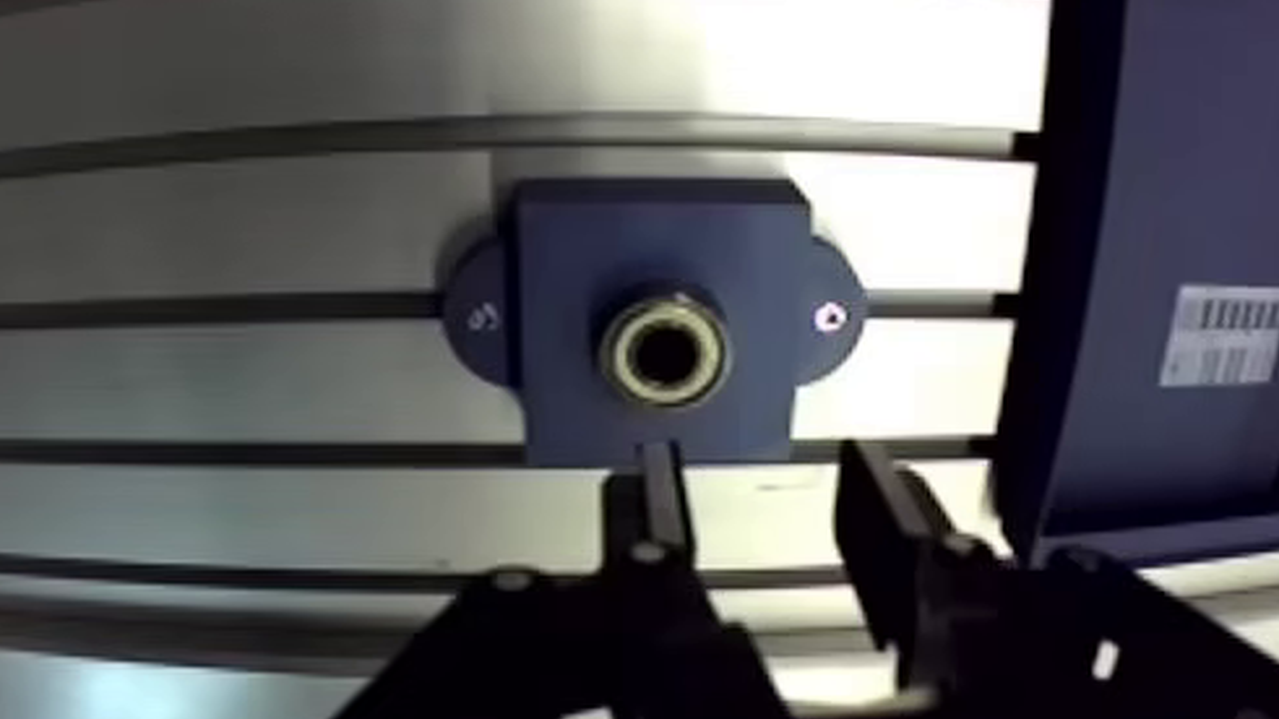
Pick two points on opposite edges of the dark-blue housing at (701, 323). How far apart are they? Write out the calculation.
Physical span ≈ 11.8 cm
Opposite edges: (444, 323), (863, 323)
Span in the image = 863 - 444 = 419 px
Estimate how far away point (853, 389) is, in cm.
29.8
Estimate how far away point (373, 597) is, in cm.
33.4
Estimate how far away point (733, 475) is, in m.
0.311
